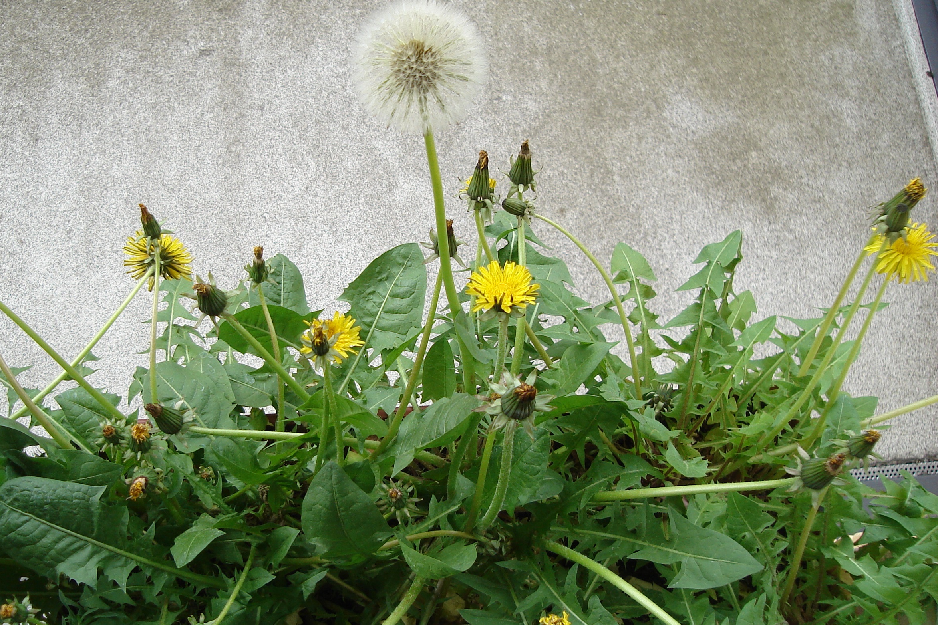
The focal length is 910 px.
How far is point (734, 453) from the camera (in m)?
0.502
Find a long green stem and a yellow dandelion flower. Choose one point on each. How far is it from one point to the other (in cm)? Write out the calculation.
Long green stem: at (687, 489), depth ~ 41.0 cm
Yellow dandelion flower: at (150, 256), depth ~ 43.9 cm
Offset across the image ~ 27.4 cm
Depth offset = 43.9 - 41.0 = 2.9 cm
Distance = sqrt(offset across the image**2 + depth offset**2) = sqrt(27.4**2 + 2.9**2) = 27.6 cm
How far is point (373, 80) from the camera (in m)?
0.351
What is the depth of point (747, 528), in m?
0.450
